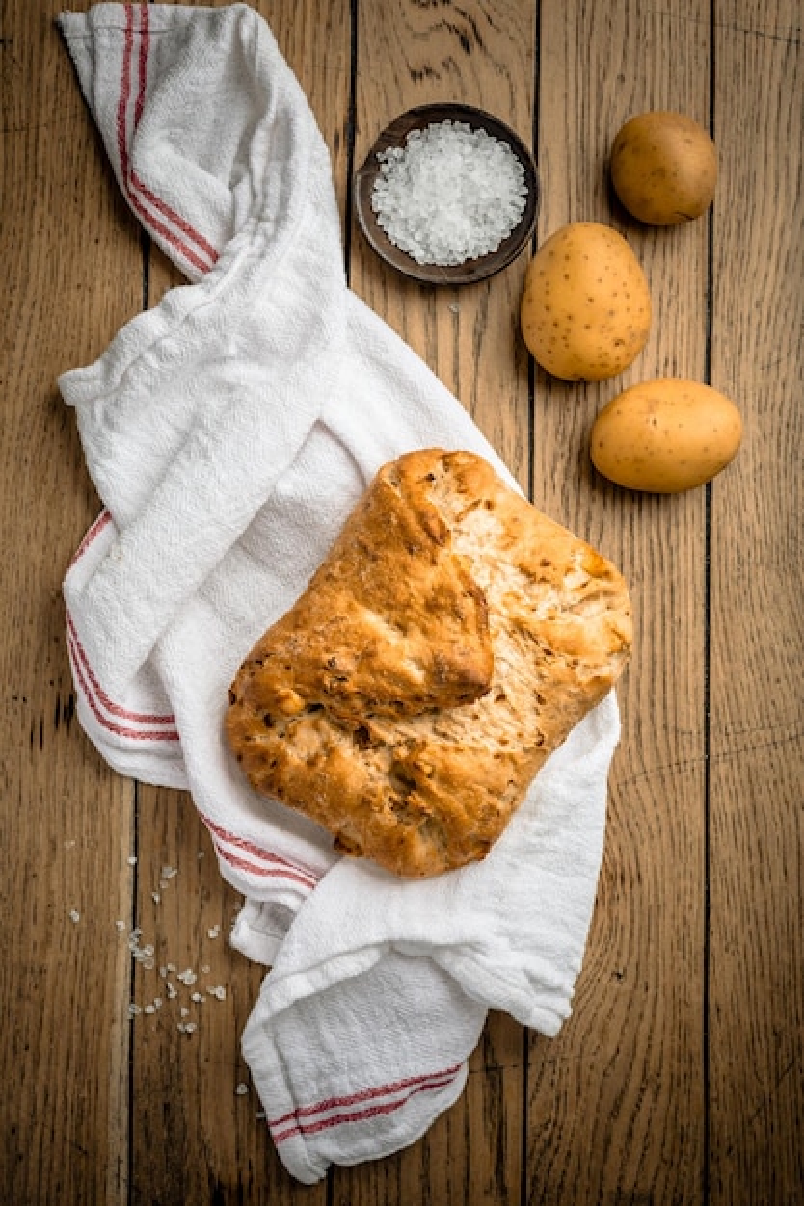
In reality, the potato at <585, 303> is 6.4 centimeters wide.
In reality, the loaf of bread is 18.2 centimeters wide.
Measured across, the bowl of salt at <448, 195> comes to 9.1 centimeters.
The wooden bowl at <467, 266> is roughly 9.4 centimeters across.
